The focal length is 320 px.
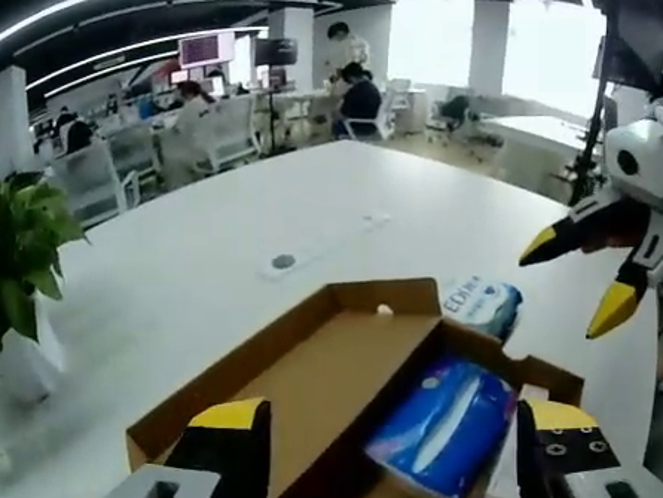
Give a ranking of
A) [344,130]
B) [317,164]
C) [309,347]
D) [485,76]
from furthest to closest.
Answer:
[485,76], [344,130], [317,164], [309,347]

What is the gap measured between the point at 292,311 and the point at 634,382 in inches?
18.07

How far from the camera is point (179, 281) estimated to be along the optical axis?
0.496m

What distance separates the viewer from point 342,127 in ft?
9.556

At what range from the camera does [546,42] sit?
3135mm

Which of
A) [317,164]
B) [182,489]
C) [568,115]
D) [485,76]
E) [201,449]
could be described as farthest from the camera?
[485,76]

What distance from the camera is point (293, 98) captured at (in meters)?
3.693

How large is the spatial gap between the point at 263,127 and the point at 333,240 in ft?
12.889

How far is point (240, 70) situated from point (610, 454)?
707.9cm

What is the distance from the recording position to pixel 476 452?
0.631 feet

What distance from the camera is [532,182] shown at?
205.2 centimetres

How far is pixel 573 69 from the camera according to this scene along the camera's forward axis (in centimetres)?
301.1

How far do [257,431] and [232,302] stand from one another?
38.1 centimetres

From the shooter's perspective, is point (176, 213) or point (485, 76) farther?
point (485, 76)

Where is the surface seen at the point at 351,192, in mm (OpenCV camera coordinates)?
(47, -138, 763)

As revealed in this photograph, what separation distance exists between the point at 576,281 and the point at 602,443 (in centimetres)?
51.4

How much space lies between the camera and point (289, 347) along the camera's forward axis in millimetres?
344

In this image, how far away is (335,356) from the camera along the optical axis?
0.293 m

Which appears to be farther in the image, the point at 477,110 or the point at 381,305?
the point at 477,110

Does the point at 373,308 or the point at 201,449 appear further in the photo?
the point at 373,308

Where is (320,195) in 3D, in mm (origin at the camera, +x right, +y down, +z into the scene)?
(-29, -130, 761)

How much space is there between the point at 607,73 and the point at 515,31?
4329mm

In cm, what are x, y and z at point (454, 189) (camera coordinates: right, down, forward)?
(31.4, -15.9, 76.9)
